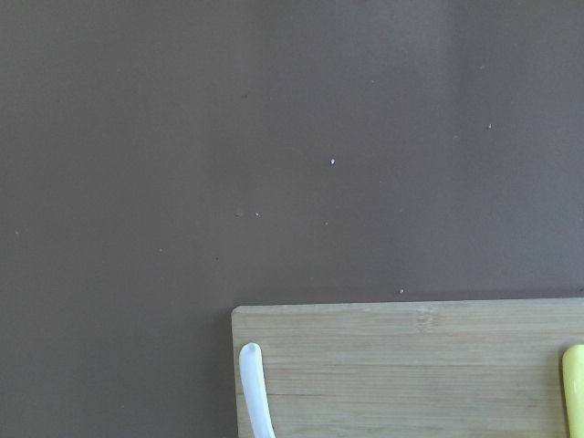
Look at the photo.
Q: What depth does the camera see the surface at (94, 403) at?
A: roughly 0.363 meters
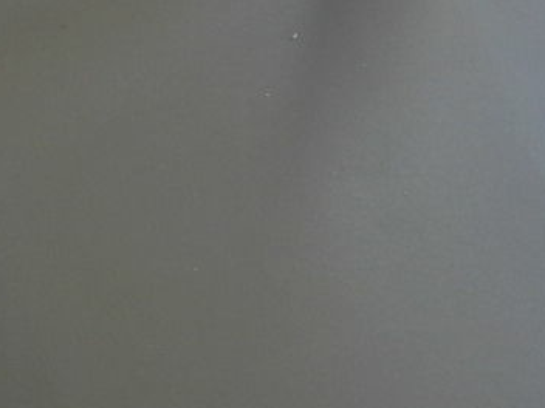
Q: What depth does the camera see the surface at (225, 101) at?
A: roughly 0.399 meters
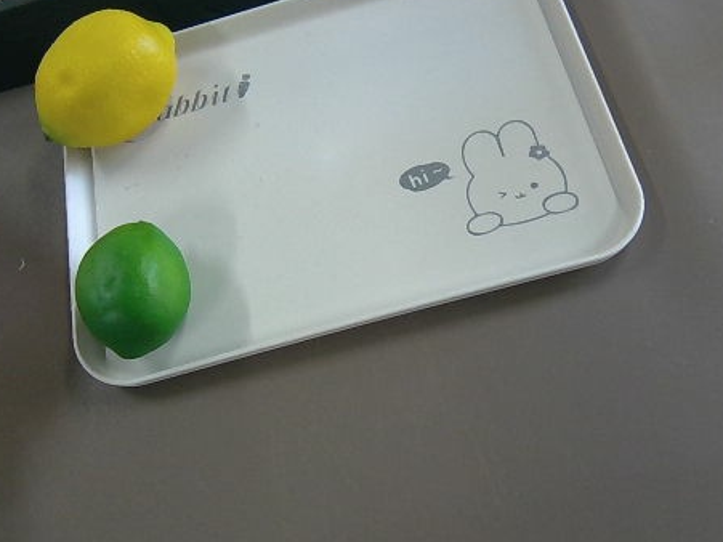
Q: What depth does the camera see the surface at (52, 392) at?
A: roughly 0.405 meters
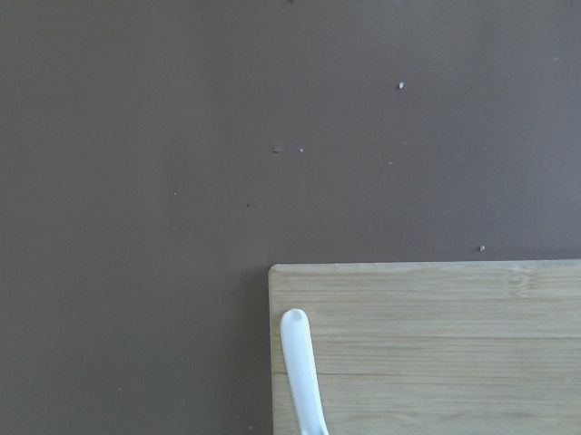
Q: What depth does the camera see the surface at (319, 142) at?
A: roughly 0.264 meters
